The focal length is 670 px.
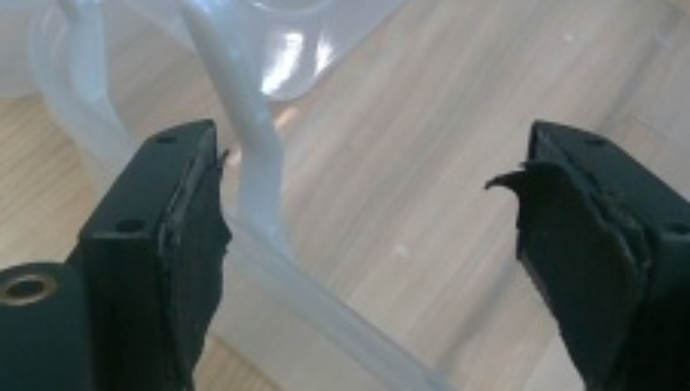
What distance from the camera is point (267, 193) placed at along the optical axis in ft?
0.516

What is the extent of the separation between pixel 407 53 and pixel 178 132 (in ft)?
0.772

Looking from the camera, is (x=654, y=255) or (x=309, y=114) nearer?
(x=654, y=255)

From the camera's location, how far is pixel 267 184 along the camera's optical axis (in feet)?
0.512

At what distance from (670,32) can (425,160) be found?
176 mm

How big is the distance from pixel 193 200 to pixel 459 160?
0.728 feet

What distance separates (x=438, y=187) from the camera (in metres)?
0.292

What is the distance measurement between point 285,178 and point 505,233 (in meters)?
0.097

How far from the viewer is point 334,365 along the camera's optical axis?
0.615 feet

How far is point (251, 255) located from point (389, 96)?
174 mm

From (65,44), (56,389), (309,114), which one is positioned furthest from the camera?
(309,114)

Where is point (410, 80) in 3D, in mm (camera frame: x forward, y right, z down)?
(319, 31, -55)

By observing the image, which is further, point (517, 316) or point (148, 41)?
point (148, 41)

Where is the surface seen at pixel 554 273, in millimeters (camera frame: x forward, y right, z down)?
(103, 32, 12)

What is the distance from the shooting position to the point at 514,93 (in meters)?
0.327

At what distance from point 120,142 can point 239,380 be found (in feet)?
0.358

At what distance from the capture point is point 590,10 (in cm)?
36.5

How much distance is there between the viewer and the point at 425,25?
13.33 inches

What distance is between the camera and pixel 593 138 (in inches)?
4.22

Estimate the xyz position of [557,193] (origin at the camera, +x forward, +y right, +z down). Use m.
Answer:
(0.101, 0.032, 0.000)

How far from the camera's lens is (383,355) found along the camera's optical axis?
0.475ft

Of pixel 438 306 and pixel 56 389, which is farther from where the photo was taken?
pixel 438 306

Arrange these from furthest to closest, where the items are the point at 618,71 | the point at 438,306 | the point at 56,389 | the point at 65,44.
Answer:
the point at 618,71
the point at 438,306
the point at 65,44
the point at 56,389
